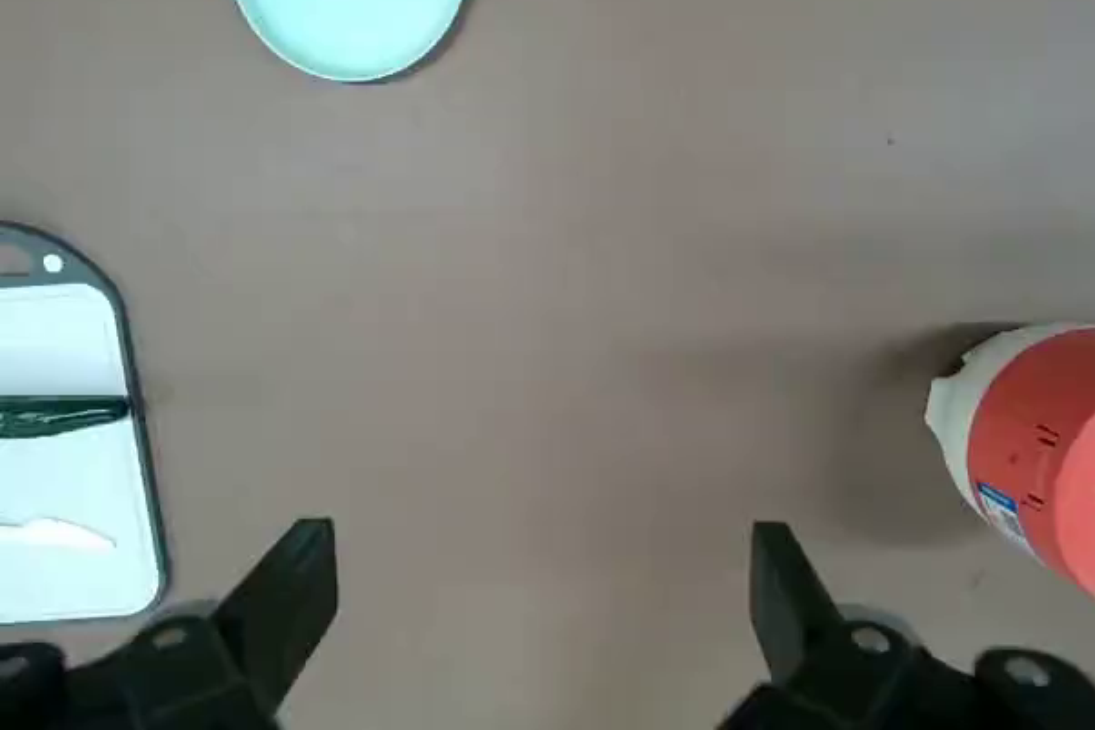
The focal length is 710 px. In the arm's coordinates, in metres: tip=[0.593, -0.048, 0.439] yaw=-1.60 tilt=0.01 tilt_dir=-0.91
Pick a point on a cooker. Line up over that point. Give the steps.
Cooker: pixel (1075, 465)
Going straight down, the gripper lands at: (580, 300)
Gap right in the picture ≈ 0.305 m
Gap up in the picture ≈ -0.083 m
Picture right, in the arm's axes = (cos(yaw), sin(yaw)) = (cos(-1.60), sin(-1.60)) = (-0.029, -1.000)
Picture up, in the arm's axes = (-sin(yaw), cos(yaw)) = (1.000, -0.029)
Move = gap right × picture right + gap up × picture up = 0.305 × (-0.029, -1.000) + (-0.083) × (1.000, -0.029) = (-0.092, -0.303) m
Goal = tip + move = (0.593, -0.048) + (-0.092, -0.303) = (0.501, -0.351) m
Distance to move = √((-0.092)² + (-0.303)²) = 0.317 m
Lined up before the move (within 0.02 m)? 0.317 ≥ 0.02, so no
